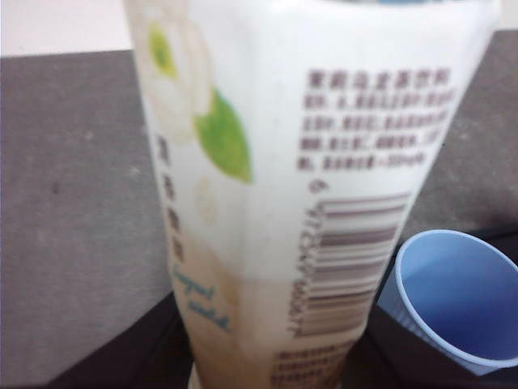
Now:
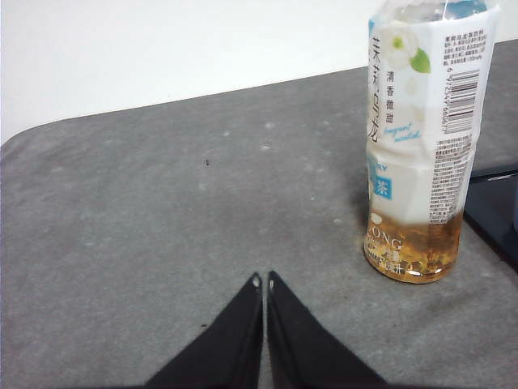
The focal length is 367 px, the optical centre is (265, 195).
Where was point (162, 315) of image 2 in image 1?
out of view
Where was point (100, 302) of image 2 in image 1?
out of view
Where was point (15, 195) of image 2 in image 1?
out of view
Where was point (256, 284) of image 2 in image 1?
on the gripper
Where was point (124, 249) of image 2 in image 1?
out of view
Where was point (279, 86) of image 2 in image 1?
hidden
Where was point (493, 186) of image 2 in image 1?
hidden
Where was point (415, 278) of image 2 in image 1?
out of view
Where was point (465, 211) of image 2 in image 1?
hidden
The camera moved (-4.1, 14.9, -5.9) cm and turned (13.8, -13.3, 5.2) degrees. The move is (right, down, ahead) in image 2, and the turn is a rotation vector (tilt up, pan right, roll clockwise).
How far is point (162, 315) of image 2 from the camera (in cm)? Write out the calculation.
Match in image 1: out of view, so can't triangulate
Depth by eye ≈ 26.8 cm
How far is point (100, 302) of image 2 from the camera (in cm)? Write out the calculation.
Match in image 1: out of view, so can't triangulate
Depth by eye ≈ 28.6 cm
